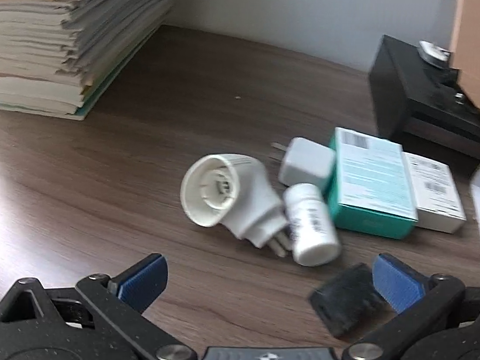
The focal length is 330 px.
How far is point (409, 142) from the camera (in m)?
0.368
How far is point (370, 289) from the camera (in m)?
0.204
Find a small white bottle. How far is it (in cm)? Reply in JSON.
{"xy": [311, 228], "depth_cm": 21.8}
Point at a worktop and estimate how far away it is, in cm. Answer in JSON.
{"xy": [54, 190], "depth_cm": 22.5}
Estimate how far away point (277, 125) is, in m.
0.337
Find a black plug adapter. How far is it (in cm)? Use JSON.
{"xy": [349, 303], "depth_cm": 19.5}
